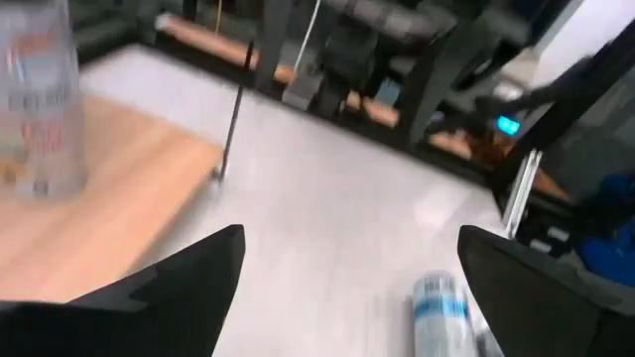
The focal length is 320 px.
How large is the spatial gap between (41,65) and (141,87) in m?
0.318

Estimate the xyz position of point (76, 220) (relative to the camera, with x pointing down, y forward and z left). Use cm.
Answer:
(3.1, 25.7, 19.7)

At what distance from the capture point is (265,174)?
1.447 ft

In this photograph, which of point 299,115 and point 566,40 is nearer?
point 299,115

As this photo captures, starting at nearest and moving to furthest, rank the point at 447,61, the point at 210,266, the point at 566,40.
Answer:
1. the point at 210,266
2. the point at 447,61
3. the point at 566,40

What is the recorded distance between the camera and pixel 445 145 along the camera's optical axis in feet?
2.232

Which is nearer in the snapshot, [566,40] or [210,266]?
[210,266]

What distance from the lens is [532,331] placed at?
7.4 centimetres

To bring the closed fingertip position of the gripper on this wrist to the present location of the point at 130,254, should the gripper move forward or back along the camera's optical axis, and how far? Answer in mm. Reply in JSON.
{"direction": "forward", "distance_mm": 143}

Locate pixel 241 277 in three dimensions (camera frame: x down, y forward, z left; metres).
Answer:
(0.096, 0.322, 0.079)

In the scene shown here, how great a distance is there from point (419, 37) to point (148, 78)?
0.460 meters

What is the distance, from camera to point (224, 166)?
41.1cm

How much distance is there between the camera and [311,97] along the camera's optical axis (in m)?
0.595

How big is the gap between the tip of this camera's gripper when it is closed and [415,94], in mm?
108

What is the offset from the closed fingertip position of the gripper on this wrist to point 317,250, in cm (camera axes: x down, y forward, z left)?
(6.2, 26.9, 1.3)

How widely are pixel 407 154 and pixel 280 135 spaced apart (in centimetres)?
24.7

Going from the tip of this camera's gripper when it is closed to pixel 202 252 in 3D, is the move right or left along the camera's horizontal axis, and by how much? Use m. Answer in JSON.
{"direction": "left", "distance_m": 0.040}

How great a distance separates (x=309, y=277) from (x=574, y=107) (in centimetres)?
50.1

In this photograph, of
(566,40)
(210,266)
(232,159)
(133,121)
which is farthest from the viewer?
(566,40)

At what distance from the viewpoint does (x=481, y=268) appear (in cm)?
9.3

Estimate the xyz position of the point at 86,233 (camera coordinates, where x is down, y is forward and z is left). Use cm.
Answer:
(4.1, 25.2, 18.5)

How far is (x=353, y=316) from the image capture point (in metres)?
0.332

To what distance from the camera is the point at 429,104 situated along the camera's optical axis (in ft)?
0.559

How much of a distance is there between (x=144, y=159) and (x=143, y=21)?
1.335 ft

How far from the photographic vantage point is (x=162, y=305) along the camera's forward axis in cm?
6.1

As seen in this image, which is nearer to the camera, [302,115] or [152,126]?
[152,126]

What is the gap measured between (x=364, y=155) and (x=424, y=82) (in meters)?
0.386
